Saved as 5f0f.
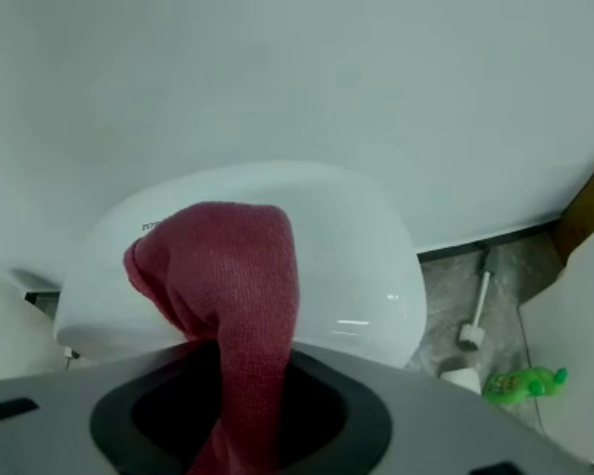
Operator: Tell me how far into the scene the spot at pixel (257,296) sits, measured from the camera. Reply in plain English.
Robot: The range from the camera to the spot at pixel (257,296) is 8.2 centimeters.
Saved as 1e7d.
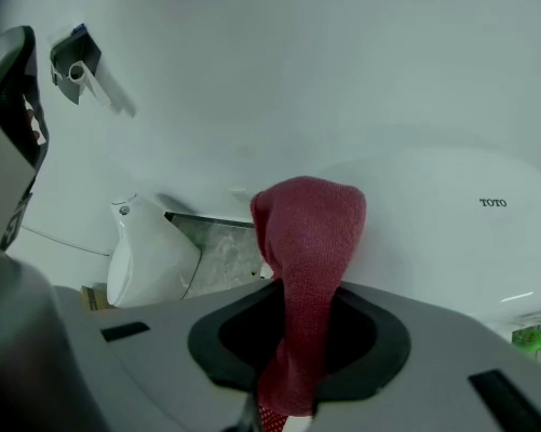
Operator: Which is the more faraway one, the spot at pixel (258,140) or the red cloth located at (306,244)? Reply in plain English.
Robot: In this photo, of the spot at pixel (258,140) and the red cloth located at (306,244), the more distant one is the spot at pixel (258,140).
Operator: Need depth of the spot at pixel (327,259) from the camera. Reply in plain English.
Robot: Measured from the camera, the spot at pixel (327,259) is 7.8 centimeters away.
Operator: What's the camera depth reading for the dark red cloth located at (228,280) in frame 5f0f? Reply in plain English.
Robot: The dark red cloth located at (228,280) in frame 5f0f appears at a camera distance of 8.2 centimeters.
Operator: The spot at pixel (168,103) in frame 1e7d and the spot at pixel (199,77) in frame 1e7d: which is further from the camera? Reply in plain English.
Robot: In terms of distance to the camera, between the spot at pixel (168,103) in frame 1e7d and the spot at pixel (199,77) in frame 1e7d the larger belongs to the spot at pixel (168,103) in frame 1e7d.
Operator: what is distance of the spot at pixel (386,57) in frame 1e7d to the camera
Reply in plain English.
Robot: Looking through the camera, the spot at pixel (386,57) in frame 1e7d is about 11.7 centimeters away.
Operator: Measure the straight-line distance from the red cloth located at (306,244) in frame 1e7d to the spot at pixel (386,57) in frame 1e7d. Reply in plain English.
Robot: The estimated distance from the spot at pixel (386,57) in frame 1e7d to the red cloth located at (306,244) in frame 1e7d is 25.4 centimeters.
